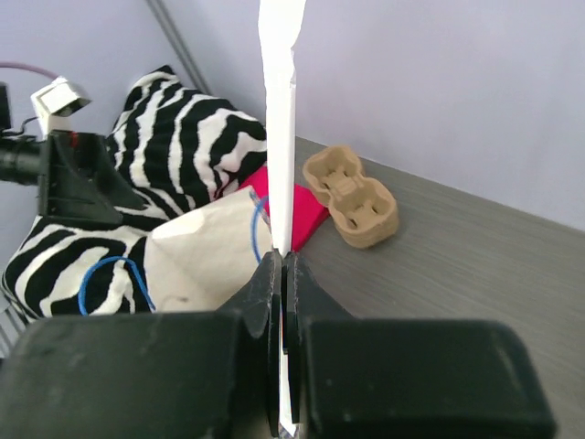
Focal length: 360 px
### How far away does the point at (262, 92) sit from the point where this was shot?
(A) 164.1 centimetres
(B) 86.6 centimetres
B

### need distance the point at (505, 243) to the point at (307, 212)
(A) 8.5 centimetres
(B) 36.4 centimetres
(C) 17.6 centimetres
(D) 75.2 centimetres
B

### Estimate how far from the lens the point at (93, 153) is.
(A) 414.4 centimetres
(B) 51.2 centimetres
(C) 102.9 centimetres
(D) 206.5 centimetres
B

